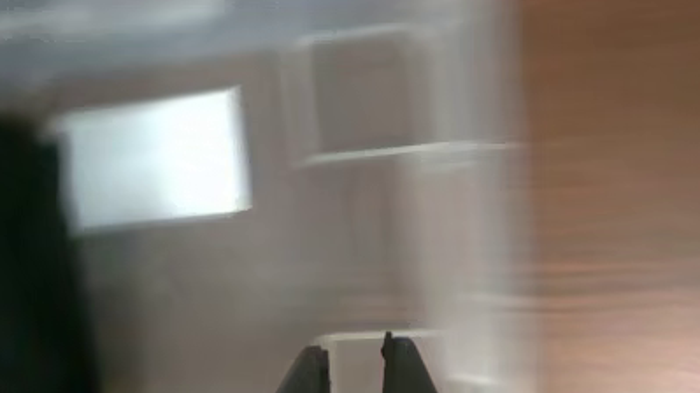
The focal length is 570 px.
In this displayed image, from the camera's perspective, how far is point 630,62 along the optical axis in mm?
306

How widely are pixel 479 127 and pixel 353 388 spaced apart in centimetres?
16.9

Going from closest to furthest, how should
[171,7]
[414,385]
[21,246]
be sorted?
1. [414,385]
2. [21,246]
3. [171,7]

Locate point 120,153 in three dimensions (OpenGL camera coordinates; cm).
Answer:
(-14.2, 2.7, -34.5)

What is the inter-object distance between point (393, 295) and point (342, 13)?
16.5 cm

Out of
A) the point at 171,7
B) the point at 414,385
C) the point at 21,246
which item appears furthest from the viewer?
the point at 171,7

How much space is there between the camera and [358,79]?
1.063 feet

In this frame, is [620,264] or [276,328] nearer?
[620,264]

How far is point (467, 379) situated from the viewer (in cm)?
33.2

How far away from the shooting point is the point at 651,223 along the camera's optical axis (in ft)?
1.023

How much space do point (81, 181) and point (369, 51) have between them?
19.6 cm

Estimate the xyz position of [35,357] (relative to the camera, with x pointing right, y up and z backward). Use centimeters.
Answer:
(-17.2, -8.8, -30.9)

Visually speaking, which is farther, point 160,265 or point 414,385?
point 160,265

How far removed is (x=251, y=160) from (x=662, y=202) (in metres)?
0.228

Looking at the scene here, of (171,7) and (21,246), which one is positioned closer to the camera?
(21,246)

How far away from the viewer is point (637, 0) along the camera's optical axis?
0.994 ft

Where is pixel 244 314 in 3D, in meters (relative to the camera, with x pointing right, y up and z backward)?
(-0.064, -0.071, -0.345)

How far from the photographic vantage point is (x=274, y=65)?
328 mm

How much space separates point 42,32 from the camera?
0.348 m

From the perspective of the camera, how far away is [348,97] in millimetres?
325

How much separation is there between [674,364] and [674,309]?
0.030 m

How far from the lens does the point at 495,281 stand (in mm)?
325

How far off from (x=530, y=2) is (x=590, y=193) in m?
0.110
